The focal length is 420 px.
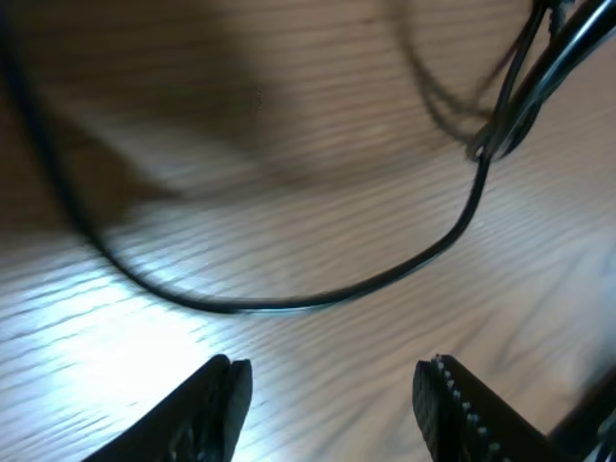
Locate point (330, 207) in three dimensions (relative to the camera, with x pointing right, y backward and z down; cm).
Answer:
(0.8, -15.1, -0.9)

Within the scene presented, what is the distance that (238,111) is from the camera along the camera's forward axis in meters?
0.12

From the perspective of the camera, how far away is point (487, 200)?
20.3 centimetres

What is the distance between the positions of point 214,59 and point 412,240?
0.11 meters

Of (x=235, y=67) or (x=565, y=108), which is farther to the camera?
(x=565, y=108)

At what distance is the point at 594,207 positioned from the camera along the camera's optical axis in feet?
0.90

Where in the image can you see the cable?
[267,306]

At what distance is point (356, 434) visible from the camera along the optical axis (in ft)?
0.66

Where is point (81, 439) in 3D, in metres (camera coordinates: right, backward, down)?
(-0.068, -0.128, 0.063)

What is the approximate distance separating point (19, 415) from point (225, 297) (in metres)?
0.06

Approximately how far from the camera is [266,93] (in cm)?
12.6

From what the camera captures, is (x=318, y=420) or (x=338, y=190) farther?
(x=318, y=420)

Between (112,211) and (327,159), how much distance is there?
69 millimetres

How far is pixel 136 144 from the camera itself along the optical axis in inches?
4.38

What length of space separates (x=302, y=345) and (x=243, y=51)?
0.353 feet

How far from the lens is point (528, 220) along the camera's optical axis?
0.23 meters

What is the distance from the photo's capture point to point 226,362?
8.8cm

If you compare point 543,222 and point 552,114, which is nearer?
point 552,114
